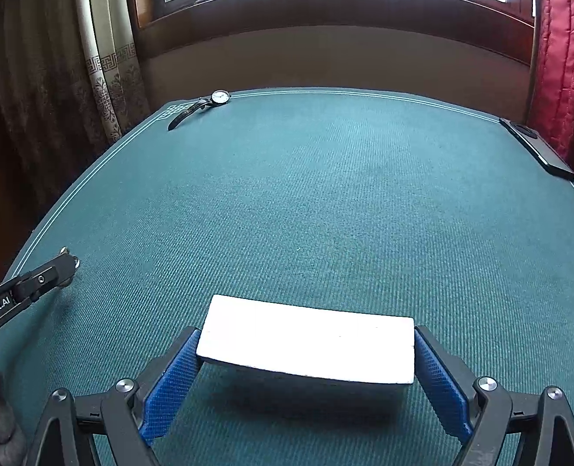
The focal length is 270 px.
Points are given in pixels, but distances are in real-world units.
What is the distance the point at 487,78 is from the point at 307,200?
1.947 ft

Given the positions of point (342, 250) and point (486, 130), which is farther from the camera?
point (486, 130)

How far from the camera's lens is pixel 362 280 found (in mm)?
152

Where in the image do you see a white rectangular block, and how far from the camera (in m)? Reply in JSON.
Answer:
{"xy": [306, 338], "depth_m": 0.099}

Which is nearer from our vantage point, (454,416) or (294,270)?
(454,416)

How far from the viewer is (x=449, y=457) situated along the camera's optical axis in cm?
7.4

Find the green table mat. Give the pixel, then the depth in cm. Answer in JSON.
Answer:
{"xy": [328, 207], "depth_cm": 19.8}

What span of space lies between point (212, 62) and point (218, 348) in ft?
2.348

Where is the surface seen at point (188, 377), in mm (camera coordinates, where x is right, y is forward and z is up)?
(-41, 92, -57)

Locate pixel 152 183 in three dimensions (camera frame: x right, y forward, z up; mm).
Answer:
(-145, 262, 56)

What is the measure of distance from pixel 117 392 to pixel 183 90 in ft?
2.596

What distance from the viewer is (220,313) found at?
0.361 feet

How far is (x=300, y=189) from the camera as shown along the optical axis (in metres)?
0.217

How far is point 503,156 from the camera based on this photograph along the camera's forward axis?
0.247 m

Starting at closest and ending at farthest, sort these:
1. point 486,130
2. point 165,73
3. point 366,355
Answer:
point 366,355, point 486,130, point 165,73

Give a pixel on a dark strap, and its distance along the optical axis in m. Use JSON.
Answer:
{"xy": [202, 104], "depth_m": 0.386}

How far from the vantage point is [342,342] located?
0.097m

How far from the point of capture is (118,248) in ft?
0.648

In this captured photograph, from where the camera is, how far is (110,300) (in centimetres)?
16.1

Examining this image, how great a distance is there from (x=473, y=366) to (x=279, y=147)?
0.255 metres
